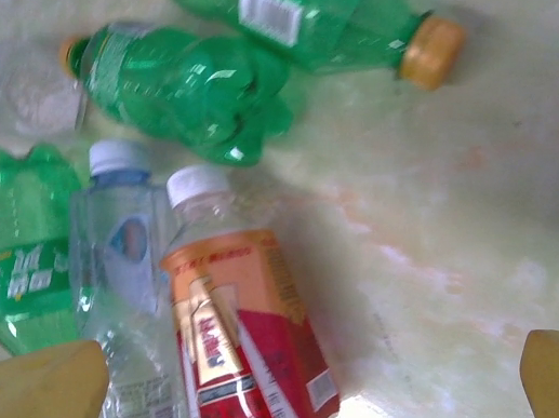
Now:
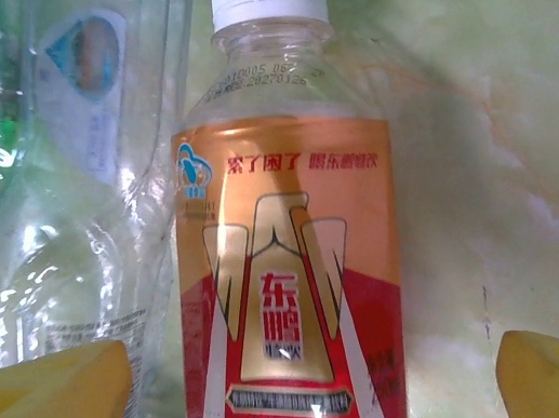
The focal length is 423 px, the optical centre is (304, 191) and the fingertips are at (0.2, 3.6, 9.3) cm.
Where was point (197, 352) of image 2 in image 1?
[181, 378]
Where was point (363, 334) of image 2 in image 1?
[258, 343]
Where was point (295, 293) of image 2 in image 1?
[214, 327]
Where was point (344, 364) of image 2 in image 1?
[246, 360]
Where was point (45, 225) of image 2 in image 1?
[108, 332]
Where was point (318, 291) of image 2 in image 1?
[225, 323]
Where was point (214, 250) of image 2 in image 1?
[177, 316]
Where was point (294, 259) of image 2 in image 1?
[211, 309]
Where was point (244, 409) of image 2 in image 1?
[206, 402]
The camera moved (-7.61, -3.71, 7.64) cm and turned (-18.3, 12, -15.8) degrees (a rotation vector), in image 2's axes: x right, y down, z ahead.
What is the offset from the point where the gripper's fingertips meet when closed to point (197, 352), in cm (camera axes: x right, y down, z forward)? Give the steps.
Same point in image 1: (181, 378)
Lens distortion: small
Corrected for the turn = (181, 378) rotated by (18.3, -12, 15.8) degrees = (61, 191)
Parallax in y = 191 − 352 = -161 px
Pixels from centre = 191 − 191 = 0 px
Depth = (focal length × move down − pixels from centre × move ahead) ÷ parallax = (423 × (-3.71) − 0 × 7.64) ÷ (-161) = (-1569.33 − 0) ÷ (-161) = -1569.33 ÷ (-161) = 9.7 cm
Right of the camera = (x − centre x) × depth ÷ focal length = (197 − 304) × 9.7 ÷ 423 = -2.5 cm
Down from the camera = (y − centre y) × depth ÷ focal length = (352 − 191) × 9.7 ÷ 423 = 3.7 cm
From the fingertips = (right, down, depth) − fingertips = (-2.5, 3.7, 9.7) − (0.2, 3.6, 9.3) = (-2.7, 0.1, 0.4) cm
If I closed now, would that point be between the fingertips? maybe
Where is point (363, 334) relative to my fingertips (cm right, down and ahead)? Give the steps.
Same point in image 1: (258, 343)
Lens distortion: small
Corrected for the turn = (258, 343) rotated by (18.3, -12, 15.8) degrees = (149, 177)
Parallax in x = 149 − 363 = -214 px
Pixels from centre = 149 − 304 = -155 px
Depth = (focal length × move right − pixels from centre × move ahead) ÷ parallax = (423 × (-7.61) − (-155) × 7.64) ÷ (-214) = (-3219.03 − (-1184.2)) ÷ (-214) = -2034.83 ÷ (-214) = 9.5 cm
Right of the camera = (x − centre x) × depth ÷ focal length = (363 − 304) × 9.5 ÷ 423 = 1.3 cm
Down from the camera = (y − centre y) × depth ÷ focal length = (334 − 191) × 9.5 ÷ 423 = 3.2 cm
From the fingertips = (right, down, depth) − fingertips = (1.3, 3.2, 9.5) − (0.2, 3.6, 9.3) = (1.1, -0.4, 0.2) cm
If I closed now, would that point be between the fingertips? yes
